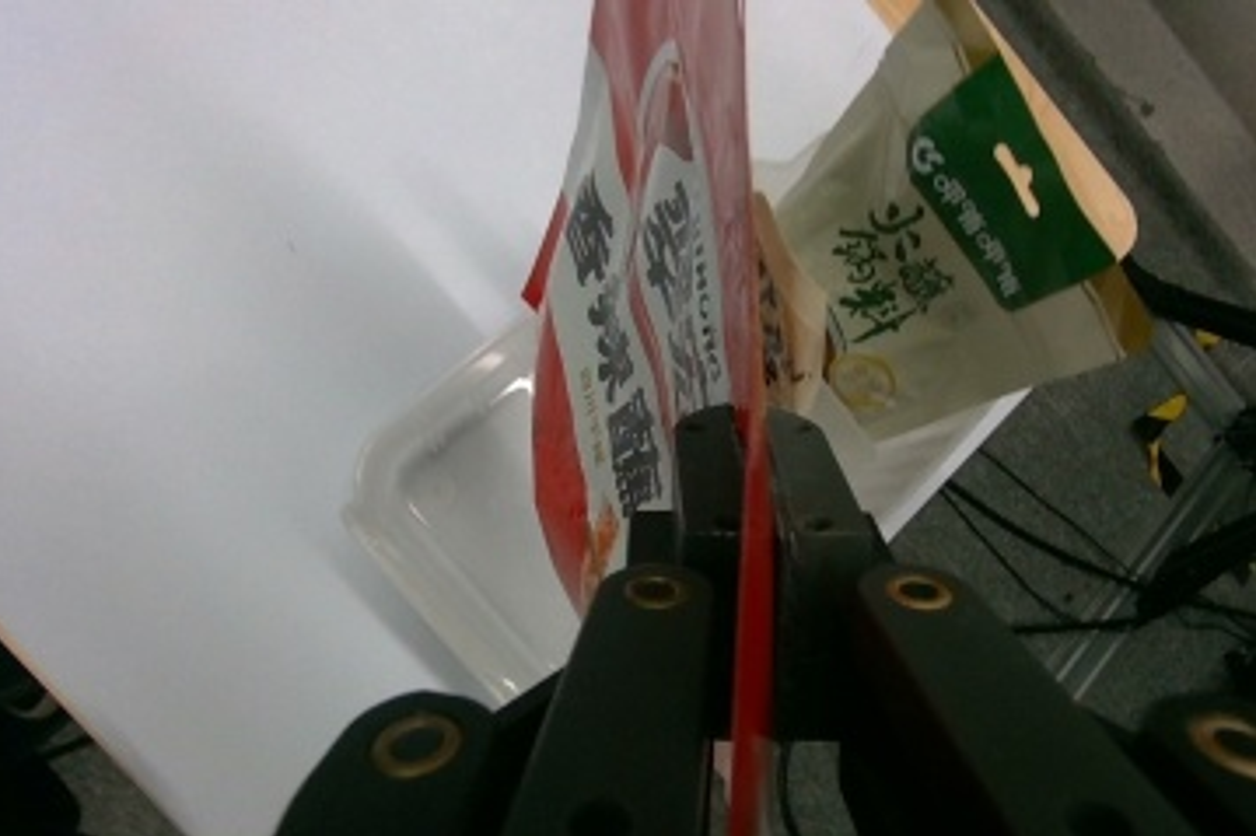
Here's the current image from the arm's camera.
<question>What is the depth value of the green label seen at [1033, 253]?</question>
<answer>24.2 cm</answer>
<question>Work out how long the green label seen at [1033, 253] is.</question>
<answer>7.0 cm</answer>
